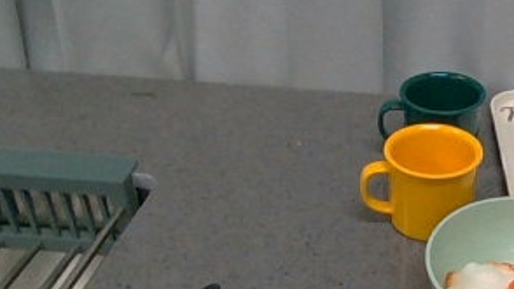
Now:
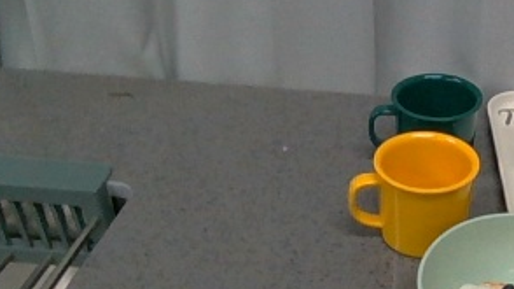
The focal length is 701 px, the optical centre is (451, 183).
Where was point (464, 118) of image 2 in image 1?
[468, 111]
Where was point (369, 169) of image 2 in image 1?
[380, 158]
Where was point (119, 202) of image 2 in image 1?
[143, 193]
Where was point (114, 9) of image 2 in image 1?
[137, 14]
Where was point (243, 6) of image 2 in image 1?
[259, 10]
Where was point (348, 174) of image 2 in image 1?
[359, 165]
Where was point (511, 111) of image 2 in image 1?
[513, 108]
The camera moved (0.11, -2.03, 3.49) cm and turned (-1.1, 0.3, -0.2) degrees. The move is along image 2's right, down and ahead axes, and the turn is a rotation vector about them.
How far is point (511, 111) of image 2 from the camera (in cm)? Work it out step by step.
In image 1: (513, 108)
Lens distortion: small
Corrected for the turn = (513, 108) rotated by (1.1, -0.3, 0.2) degrees = (510, 95)
Parallax in y = 95 − 111 = -16 px
Pixels from centre = 95 − 183 = -88 px
Depth = (focal length × move down − pixels from centre × move ahead) ÷ parallax = (701 × (-2.03) − (-88) × 3.49) ÷ (-16) = (-1423.03 − (-307.12)) ÷ (-16) = -1115.91 ÷ (-16) = 69.7 cm
